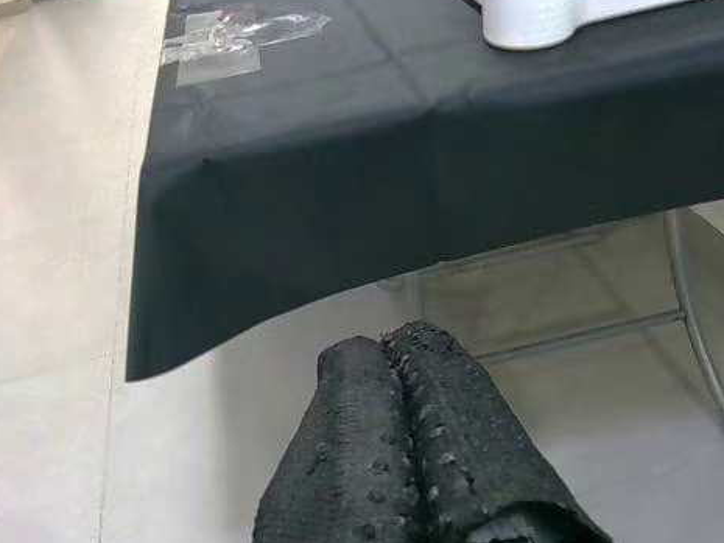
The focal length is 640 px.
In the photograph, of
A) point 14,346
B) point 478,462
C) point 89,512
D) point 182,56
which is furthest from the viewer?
point 14,346

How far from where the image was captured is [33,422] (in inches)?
43.52

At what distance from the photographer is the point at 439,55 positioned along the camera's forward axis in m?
0.40

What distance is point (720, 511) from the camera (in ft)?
2.72

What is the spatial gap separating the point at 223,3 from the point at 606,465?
763mm

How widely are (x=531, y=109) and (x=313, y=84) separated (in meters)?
0.14

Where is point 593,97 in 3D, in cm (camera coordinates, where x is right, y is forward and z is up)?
(12.2, 34.3, 9.1)

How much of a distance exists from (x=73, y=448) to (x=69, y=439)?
0.03 metres

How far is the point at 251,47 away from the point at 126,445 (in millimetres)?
799

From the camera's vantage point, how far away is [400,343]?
0.09m

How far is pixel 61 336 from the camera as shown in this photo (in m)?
1.27

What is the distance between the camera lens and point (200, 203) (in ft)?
1.17

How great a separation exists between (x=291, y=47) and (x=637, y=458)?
75.6cm

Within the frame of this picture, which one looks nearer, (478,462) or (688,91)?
(478,462)

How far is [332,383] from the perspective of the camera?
0.08 metres

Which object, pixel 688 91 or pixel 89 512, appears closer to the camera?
pixel 688 91

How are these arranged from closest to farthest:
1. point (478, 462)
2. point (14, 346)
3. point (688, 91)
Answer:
point (478, 462) < point (688, 91) < point (14, 346)

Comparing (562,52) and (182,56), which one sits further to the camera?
(182,56)

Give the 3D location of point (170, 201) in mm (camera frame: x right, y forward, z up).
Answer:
(-106, 355, 39)

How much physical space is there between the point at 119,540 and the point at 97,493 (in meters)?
0.10

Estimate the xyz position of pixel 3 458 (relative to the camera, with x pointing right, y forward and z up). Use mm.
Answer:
(-605, 1050, -316)

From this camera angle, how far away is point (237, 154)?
1.158 feet

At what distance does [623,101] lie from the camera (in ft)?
1.13
